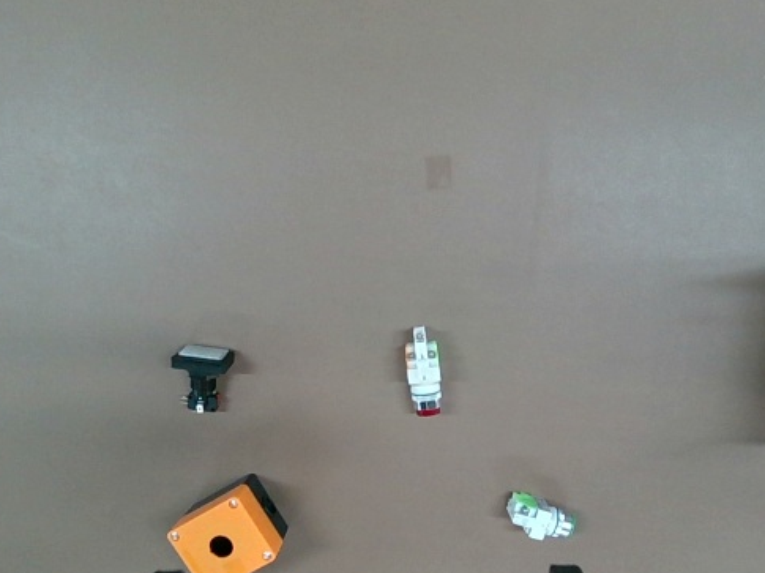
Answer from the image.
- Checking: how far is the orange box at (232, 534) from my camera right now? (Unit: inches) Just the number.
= 21.8
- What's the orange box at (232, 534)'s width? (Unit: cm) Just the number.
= 9.2
